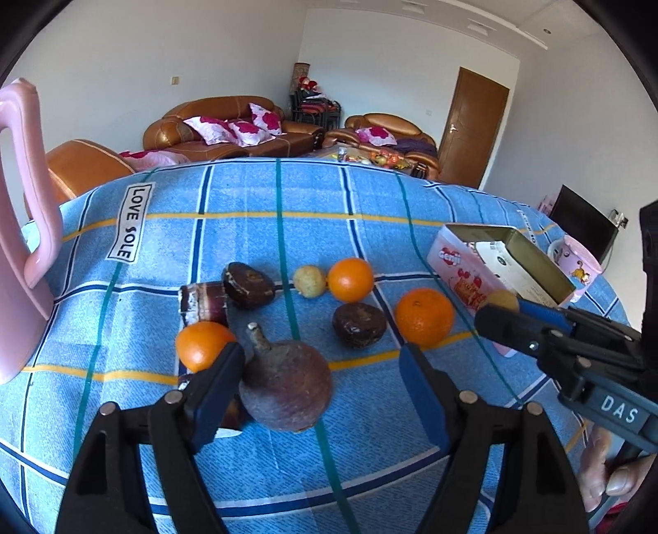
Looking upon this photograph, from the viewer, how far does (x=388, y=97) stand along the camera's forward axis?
10.148 feet

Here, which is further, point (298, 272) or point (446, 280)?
point (446, 280)

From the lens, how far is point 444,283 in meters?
0.246

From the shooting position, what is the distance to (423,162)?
8.903ft

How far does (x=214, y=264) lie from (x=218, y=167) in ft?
0.397

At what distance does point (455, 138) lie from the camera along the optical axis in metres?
3.188

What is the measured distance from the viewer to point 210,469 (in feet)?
0.305

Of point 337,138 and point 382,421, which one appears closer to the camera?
point 382,421

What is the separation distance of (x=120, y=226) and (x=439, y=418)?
0.940 ft

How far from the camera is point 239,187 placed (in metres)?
0.239

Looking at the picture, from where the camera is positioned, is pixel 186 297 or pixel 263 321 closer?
pixel 186 297

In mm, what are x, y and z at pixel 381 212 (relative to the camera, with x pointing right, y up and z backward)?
(69, 79, -278)

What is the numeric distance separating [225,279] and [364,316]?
0.320 feet

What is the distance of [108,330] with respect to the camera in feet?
0.438

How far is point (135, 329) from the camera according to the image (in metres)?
0.140

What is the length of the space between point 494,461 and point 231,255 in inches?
10.43

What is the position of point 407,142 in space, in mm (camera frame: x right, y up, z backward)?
(1167, 1883, -2897)

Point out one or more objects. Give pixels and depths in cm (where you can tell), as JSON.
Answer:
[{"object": "pink mug", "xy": [575, 263]}, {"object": "purple-brown mangosteen", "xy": [286, 384], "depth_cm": 10.0}, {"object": "small yellow fruit", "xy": [309, 280], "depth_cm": 18.8}]
